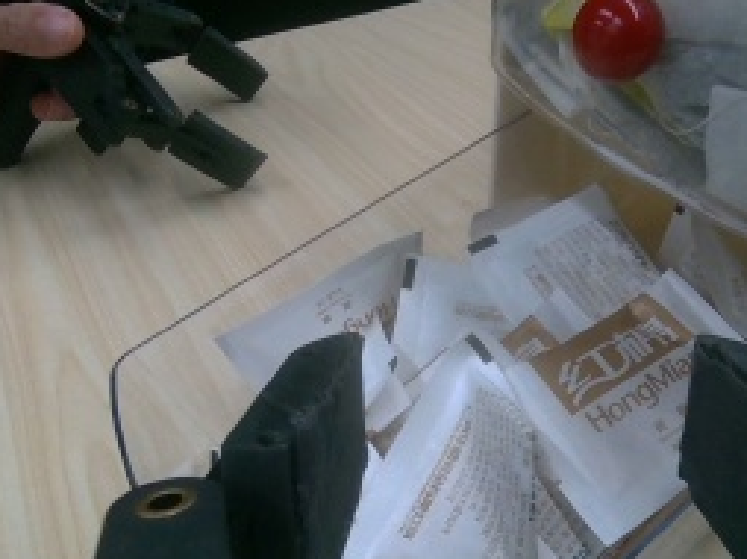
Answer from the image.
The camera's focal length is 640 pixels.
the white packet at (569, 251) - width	4.5 centimetres
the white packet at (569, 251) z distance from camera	19.5 centimetres
